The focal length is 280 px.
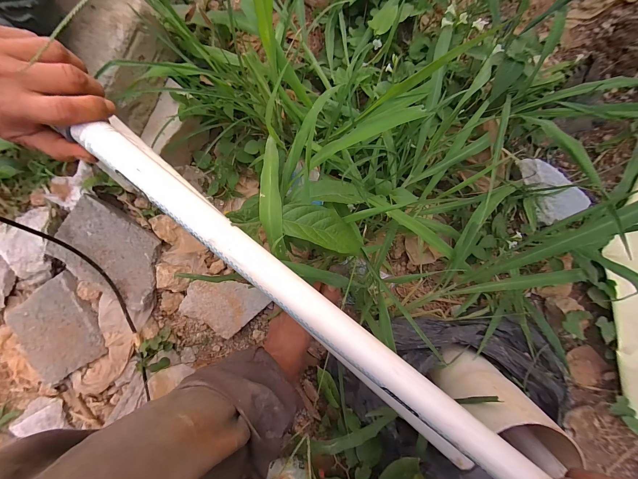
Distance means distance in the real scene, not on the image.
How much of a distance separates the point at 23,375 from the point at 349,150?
2.590 feet

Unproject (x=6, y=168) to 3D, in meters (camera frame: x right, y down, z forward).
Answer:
(-0.580, -0.133, 0.512)

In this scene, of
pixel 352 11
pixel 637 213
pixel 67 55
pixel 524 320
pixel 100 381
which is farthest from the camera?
pixel 100 381

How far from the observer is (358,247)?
0.357 meters

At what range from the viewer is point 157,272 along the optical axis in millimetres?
519

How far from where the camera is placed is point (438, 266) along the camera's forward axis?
51.1cm

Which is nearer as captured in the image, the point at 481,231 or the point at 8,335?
the point at 481,231

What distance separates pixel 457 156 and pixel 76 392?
2.720ft

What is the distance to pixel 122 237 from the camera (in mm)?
518

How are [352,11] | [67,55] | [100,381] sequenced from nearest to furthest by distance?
[67,55] < [352,11] < [100,381]

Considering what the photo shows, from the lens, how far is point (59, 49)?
0.244 m

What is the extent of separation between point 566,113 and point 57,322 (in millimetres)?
914

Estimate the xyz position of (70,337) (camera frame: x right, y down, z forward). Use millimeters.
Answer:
(-490, 194, 545)

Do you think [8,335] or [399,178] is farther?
[8,335]

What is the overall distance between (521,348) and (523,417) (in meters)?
0.186

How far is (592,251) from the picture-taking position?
0.401m

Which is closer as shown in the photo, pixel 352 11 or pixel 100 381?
pixel 352 11

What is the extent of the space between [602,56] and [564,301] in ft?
1.352

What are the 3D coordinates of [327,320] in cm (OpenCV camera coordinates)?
(0.7, 7.0, 23.9)

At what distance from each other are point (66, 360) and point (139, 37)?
0.601 m

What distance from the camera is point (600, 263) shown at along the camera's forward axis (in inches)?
15.71

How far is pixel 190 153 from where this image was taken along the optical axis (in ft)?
1.739

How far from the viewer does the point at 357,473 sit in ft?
1.466
